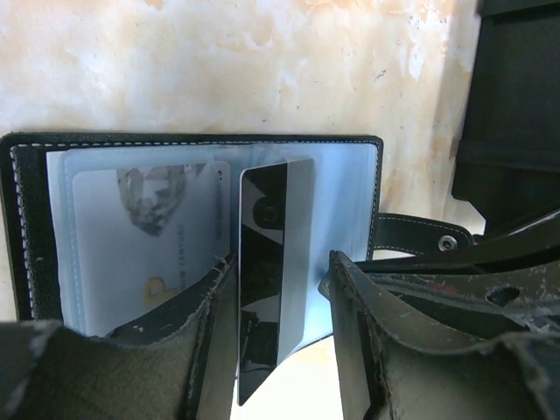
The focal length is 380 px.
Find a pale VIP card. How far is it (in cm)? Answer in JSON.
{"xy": [151, 212], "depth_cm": 11.9}
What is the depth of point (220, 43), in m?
0.132
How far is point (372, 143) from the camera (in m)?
0.184
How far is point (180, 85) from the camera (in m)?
0.126
